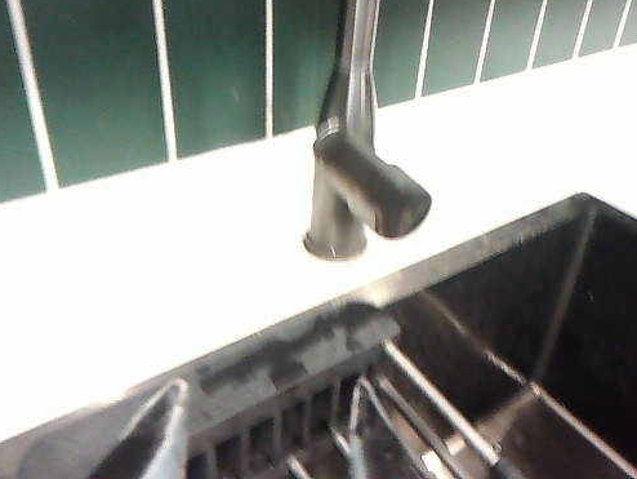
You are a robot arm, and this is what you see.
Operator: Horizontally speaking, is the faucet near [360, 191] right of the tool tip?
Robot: yes
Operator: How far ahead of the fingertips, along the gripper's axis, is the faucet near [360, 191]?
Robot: roughly 8 in
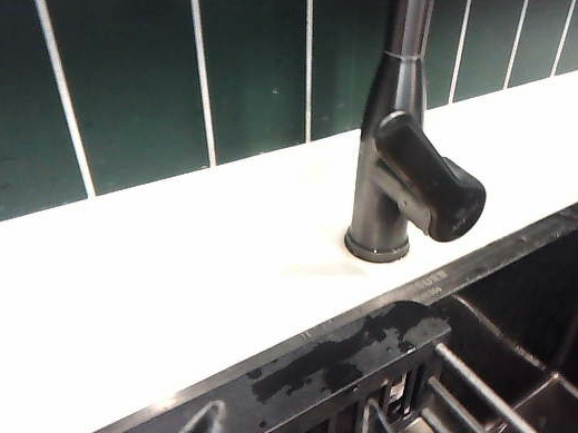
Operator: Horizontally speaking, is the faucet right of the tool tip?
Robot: yes
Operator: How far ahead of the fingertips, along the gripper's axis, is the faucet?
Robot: roughly 7 in
